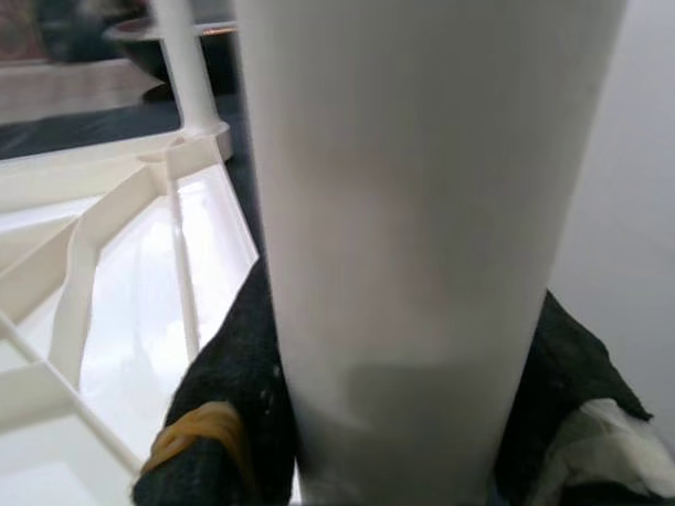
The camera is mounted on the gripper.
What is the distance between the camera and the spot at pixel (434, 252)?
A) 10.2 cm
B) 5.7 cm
B

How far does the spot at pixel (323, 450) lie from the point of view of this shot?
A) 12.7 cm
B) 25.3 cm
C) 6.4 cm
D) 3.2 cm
C

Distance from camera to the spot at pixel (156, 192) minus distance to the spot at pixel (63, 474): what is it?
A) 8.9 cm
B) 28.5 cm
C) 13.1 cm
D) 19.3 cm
D

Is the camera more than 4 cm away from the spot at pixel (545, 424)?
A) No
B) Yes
B

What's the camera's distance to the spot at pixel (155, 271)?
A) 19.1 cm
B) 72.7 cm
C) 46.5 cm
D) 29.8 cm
D

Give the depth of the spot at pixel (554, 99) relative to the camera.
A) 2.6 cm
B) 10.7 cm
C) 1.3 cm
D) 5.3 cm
D

